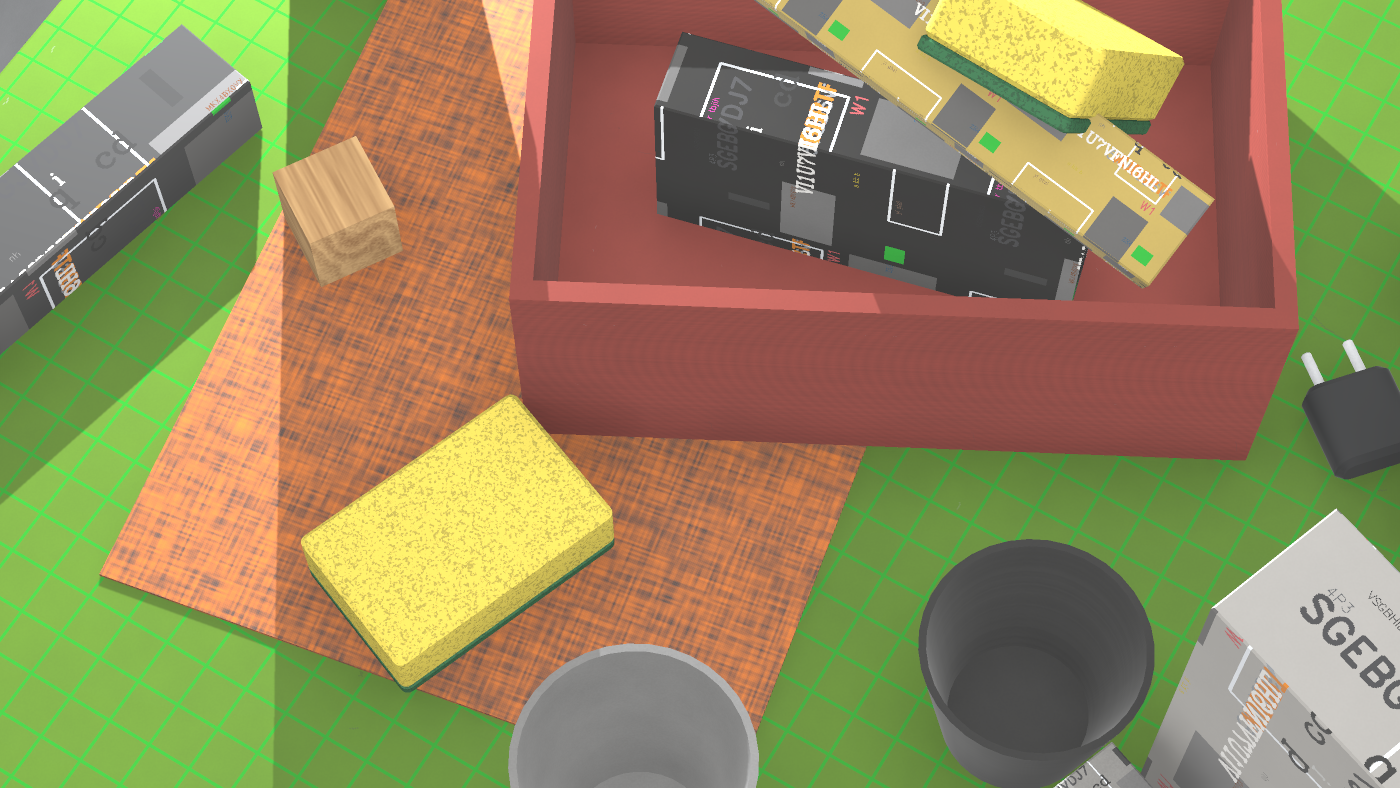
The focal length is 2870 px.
Quick check: the sponge located at (x=459, y=542) wider than 5 inches?
No.

How long is the box located at (x=843, y=179) at its longest point?
About 6.8 inches.

Compute the real length of the sponge located at (x=459, y=542).
About 4.3 inches.

What distance is the sponge located at (x=459, y=542) from the camera at?
About 45.0 inches.

Depth estimate for the charger, please.
About 46.6 inches.

